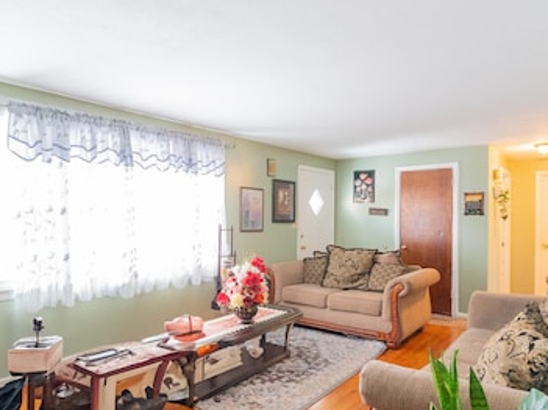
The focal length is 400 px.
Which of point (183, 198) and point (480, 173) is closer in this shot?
point (183, 198)

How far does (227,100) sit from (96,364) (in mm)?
2142

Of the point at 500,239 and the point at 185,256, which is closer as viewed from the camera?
the point at 185,256

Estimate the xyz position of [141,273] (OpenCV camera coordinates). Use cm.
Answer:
(-120, 62, 356)

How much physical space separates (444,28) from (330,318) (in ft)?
10.1

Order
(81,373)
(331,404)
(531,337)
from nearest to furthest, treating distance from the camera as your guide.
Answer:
(531,337) → (81,373) → (331,404)

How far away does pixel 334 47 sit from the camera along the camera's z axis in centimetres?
231

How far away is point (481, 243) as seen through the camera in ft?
16.7

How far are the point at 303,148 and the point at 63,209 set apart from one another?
329cm

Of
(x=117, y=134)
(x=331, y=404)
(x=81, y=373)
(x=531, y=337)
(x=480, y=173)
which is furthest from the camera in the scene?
(x=480, y=173)

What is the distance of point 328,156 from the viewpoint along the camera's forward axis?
6.20 metres

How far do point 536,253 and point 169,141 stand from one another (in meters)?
5.45

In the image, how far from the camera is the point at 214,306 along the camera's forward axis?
10.6ft

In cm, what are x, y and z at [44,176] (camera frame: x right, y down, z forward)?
(-170, -20, 292)

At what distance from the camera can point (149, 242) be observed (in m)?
3.63

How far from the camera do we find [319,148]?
5.51m

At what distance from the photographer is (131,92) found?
10.1 ft

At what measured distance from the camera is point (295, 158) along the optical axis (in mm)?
5666

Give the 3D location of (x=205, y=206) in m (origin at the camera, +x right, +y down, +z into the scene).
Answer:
(-0.72, 0.02, 4.17)

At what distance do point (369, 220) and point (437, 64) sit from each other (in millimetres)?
3670

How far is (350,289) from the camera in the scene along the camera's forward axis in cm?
454

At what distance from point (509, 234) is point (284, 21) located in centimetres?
549
